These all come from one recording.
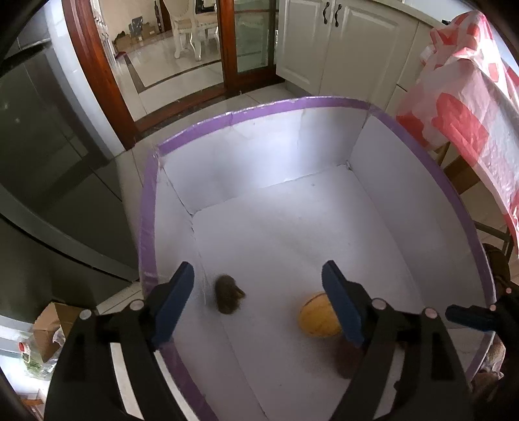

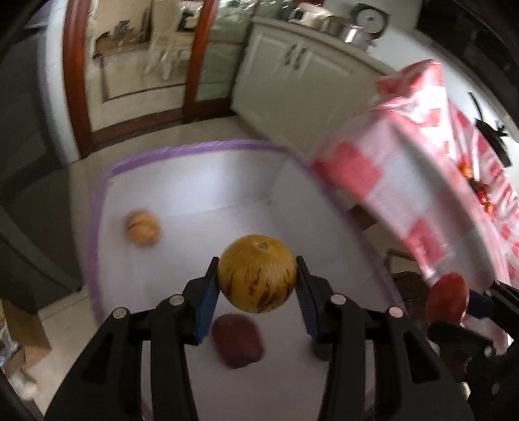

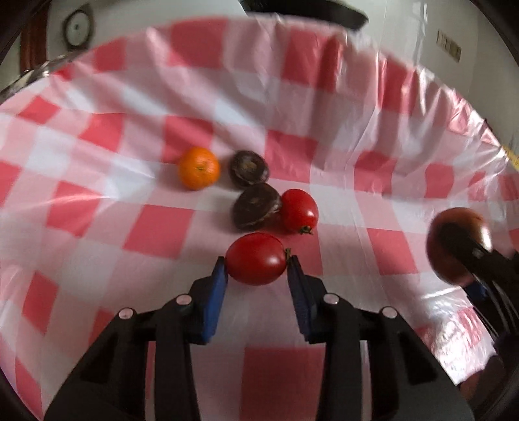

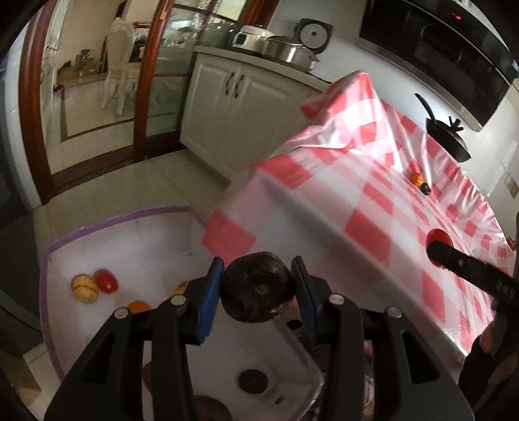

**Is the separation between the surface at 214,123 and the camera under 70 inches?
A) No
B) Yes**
B

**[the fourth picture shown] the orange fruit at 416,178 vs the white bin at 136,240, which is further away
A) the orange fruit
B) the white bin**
A

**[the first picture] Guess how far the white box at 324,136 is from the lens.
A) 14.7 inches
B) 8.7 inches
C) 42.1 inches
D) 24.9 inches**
B

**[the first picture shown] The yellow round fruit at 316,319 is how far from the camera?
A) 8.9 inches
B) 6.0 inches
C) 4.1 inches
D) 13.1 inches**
B

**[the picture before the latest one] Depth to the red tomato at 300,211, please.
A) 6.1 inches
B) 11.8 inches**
A

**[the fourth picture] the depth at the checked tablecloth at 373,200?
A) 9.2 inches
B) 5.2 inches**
A

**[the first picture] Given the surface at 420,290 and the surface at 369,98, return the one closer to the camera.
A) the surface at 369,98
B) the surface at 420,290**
B

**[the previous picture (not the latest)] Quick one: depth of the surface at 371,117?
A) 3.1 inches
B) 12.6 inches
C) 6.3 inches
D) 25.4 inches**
C

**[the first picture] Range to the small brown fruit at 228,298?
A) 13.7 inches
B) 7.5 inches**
B

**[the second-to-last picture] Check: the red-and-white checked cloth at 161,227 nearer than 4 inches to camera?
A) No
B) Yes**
A

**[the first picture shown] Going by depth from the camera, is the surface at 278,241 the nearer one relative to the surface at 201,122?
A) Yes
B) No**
B

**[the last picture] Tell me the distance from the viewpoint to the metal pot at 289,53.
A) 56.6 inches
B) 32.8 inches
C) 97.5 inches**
B

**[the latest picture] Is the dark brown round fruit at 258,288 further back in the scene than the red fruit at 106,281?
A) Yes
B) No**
B

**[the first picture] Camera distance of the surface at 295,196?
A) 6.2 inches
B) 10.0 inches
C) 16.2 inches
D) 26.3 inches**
B

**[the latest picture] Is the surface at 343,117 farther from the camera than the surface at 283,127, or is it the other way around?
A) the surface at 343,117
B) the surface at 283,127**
B

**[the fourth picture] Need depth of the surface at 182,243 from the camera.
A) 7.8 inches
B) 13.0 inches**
B

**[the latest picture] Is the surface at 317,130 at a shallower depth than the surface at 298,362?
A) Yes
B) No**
B

